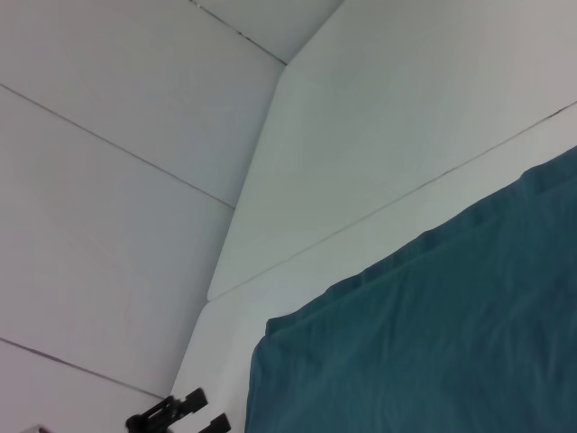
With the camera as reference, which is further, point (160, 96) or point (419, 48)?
point (160, 96)

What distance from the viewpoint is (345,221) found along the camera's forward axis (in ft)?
2.091

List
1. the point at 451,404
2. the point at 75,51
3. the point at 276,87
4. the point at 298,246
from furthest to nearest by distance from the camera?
the point at 276,87 > the point at 75,51 > the point at 298,246 > the point at 451,404

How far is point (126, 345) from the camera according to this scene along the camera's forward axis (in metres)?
0.929

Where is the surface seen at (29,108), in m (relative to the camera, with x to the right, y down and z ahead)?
(-0.461, -0.192, 0.961)

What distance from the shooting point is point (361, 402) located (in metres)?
0.451

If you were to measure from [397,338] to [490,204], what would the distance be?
0.132 meters

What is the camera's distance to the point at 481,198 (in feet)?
1.455

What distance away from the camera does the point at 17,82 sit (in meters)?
0.962

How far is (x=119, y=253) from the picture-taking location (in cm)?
96.8

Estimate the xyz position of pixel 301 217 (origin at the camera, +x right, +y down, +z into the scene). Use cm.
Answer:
(1.1, -0.2, 76.5)

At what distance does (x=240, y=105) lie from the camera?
1.194m

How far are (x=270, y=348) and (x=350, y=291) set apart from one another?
0.145 m

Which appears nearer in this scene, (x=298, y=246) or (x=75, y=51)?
(x=298, y=246)

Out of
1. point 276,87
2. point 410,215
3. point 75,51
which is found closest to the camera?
point 410,215

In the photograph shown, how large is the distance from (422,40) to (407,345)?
0.418m

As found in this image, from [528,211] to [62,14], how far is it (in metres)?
0.951

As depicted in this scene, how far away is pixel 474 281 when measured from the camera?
0.405 meters

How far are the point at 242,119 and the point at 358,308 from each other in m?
0.752

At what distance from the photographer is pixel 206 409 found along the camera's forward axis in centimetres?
74.2

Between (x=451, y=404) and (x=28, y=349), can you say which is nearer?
(x=451, y=404)

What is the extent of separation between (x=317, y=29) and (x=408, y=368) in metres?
0.925

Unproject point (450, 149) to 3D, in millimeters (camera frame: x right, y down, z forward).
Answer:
(148, -66, 518)
